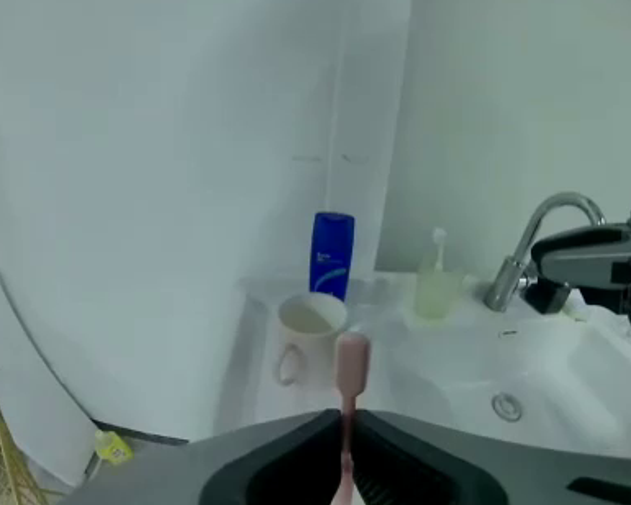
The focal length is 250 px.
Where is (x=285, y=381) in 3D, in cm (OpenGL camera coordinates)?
(-3.6, -14.5, -25.6)

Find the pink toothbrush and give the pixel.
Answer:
[349,361]

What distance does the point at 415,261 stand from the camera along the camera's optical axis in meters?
0.588

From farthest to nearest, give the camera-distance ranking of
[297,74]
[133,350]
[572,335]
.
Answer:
[133,350] → [572,335] → [297,74]

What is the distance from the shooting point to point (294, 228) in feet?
1.365

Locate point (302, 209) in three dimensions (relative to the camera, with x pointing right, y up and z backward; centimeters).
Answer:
(-2.2, 7.1, -40.3)

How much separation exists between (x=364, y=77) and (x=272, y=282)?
352 millimetres

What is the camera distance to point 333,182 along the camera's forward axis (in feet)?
1.268

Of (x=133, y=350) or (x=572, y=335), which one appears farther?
(x=133, y=350)

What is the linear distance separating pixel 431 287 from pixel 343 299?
0.144 metres

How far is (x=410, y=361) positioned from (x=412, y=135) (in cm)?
45.4

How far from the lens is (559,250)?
0.158 meters

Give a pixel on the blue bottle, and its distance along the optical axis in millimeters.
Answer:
[331,253], 319 millimeters

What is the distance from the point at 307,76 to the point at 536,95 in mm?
567

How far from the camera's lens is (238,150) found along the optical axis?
370 millimetres

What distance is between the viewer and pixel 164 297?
0.473m

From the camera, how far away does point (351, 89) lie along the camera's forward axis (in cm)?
33.3

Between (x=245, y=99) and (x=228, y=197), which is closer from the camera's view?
(x=245, y=99)

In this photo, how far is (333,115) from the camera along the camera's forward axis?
34.9 cm
